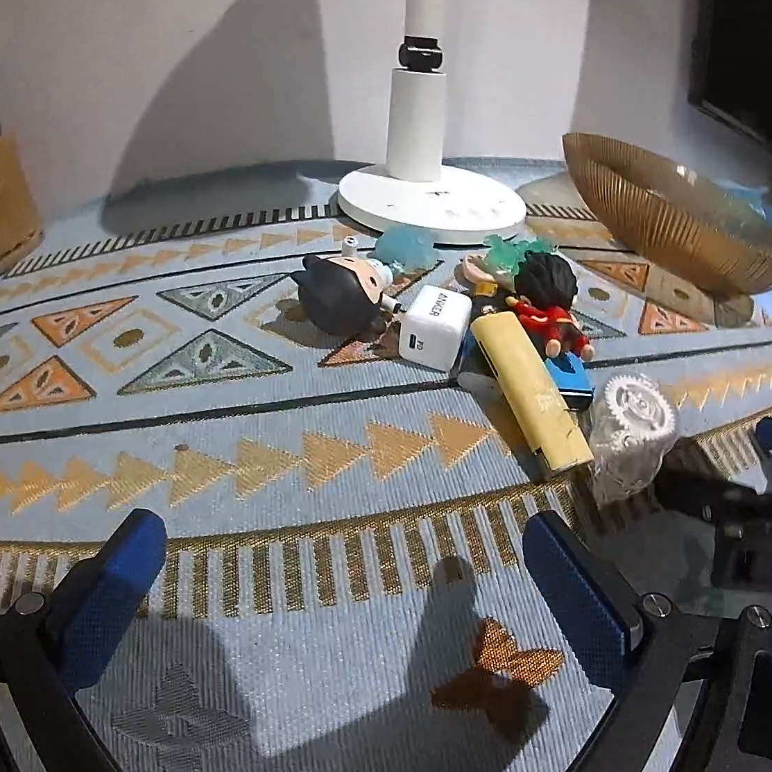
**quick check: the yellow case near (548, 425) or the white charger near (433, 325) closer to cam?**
the yellow case

